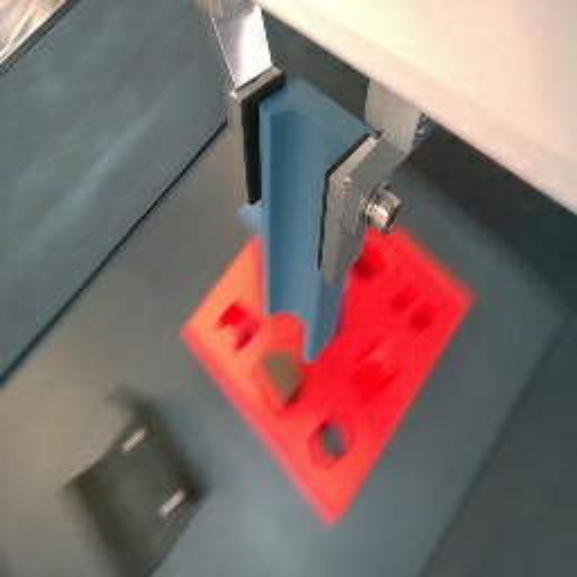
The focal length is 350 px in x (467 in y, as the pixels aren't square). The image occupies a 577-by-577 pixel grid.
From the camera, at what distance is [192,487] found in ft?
1.273

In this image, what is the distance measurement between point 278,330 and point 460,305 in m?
0.203

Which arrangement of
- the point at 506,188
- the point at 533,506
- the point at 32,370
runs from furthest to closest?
the point at 32,370
the point at 506,188
the point at 533,506

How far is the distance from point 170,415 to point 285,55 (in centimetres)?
44.7

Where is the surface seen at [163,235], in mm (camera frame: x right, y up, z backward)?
(-173, 58, -513)

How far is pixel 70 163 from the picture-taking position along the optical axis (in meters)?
0.473

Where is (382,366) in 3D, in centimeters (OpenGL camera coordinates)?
(9.4, -5.5, -33.0)

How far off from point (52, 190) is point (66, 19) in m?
0.166

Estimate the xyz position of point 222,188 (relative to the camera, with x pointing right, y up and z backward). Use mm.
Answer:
(-89, 112, -523)

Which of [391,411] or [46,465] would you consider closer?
[391,411]

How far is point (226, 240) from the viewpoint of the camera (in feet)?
1.638

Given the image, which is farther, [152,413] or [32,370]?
[32,370]

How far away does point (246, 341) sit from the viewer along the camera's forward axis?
420mm

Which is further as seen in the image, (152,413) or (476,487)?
(152,413)

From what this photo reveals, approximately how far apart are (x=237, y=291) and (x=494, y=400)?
12.30 inches

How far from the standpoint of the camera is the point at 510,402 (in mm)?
399

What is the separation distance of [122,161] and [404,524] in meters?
0.501

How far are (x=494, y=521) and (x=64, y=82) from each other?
24.96 inches

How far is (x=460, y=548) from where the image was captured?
0.350m

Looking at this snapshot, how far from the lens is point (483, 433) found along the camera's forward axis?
1.289 ft

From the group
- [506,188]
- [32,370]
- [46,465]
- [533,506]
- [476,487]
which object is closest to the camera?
[533,506]

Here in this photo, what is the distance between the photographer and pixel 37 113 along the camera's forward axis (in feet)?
1.480

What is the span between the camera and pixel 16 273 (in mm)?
465
